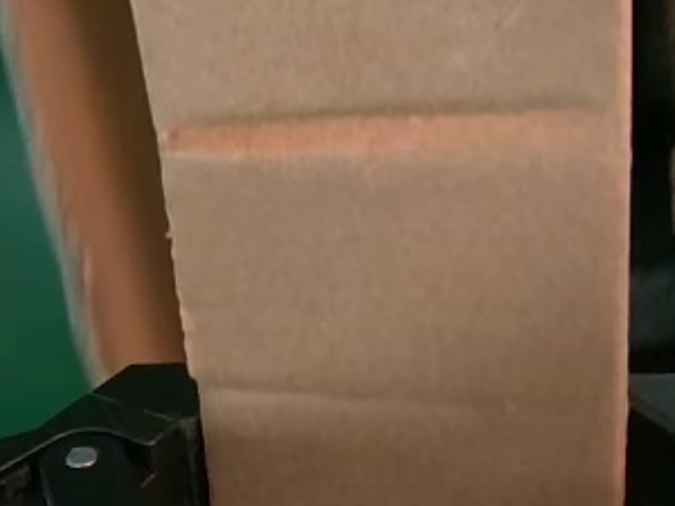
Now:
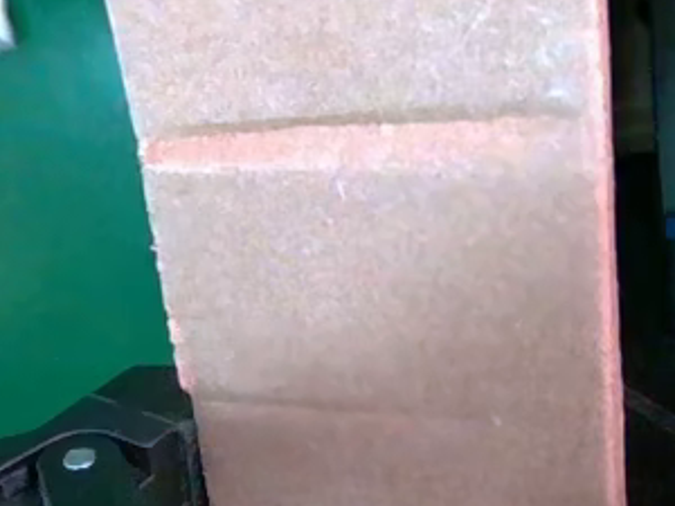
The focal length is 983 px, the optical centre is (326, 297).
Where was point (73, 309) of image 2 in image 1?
[14, 352]
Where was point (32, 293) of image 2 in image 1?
out of view
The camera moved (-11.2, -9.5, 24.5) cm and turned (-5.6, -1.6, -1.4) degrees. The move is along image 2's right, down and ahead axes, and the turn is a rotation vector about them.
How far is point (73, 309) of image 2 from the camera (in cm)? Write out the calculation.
Match in image 1: (14, 352)
Lens distortion: small
With the camera's turn undone = (14, 352) rotated by (5.6, 1.6, 1.4) degrees = (44, 249)
Parallax in y = 249 - 309 = -60 px
Pixels from centre = 249 - 297 = -48 px
Depth = (focal length * move down - pixels from centre * move ahead) / parallax = (983 * (-9.5) - (-48) * 24.5) / (-60) = (-9338.5 - (-1176)) / (-60) = -8162.5 / (-60) = 136.0 cm
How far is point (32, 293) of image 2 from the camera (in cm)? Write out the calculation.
Match in image 1: out of view, so can't triangulate
Depth by eye: about 137.3 cm
